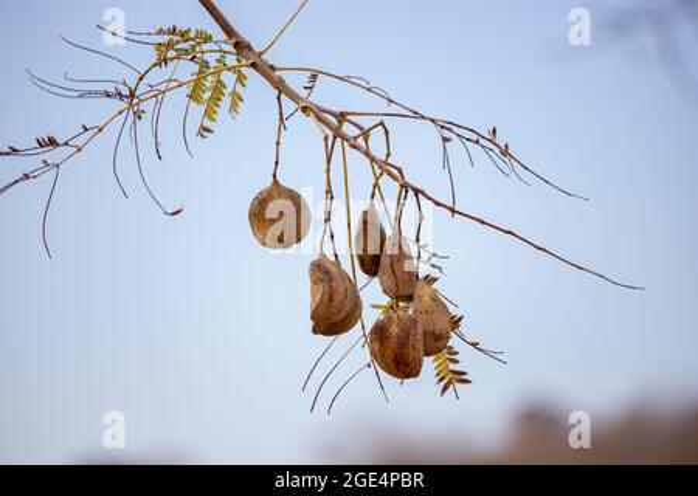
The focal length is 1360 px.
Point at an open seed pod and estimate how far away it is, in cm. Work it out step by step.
Pixel: (332, 298)
Edges: (324, 256), (340, 334)
Apparent span = √((340 - 324)² + (334 - 256)²) = 80 px
True span ≈ 5.7 cm
Distance = focal length · true span / apparent span = 1360 · 5.7 / 80 = 96.9 cm
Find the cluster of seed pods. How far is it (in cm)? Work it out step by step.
Pixel: (342, 295)
Edges: (258, 194), (441, 352)
Apparent span = √((441 - 258)² + (352 - 194)²) = 242 px
True span ≈ 17.9 cm
Distance = focal length · true span / apparent span = 1360 · 17.9 / 242 = 100.6 cm
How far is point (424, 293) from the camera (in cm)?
100.9
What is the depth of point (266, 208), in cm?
107.3
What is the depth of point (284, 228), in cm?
106.3
